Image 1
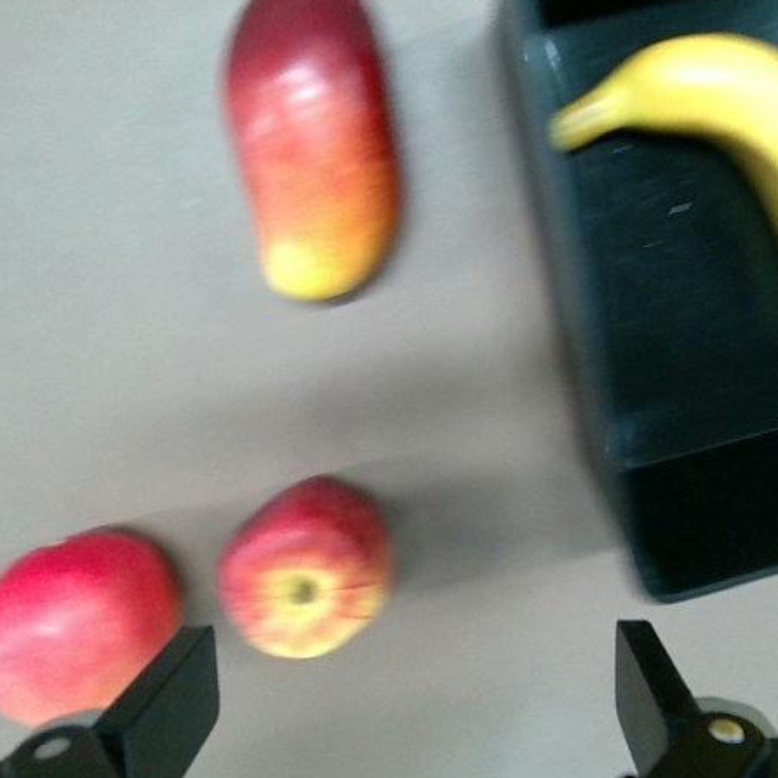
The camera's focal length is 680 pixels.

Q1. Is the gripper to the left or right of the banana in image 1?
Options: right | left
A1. left

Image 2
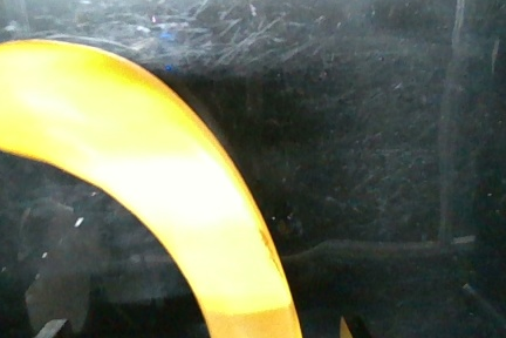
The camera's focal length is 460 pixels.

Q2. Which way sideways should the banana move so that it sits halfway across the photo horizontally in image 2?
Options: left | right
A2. right

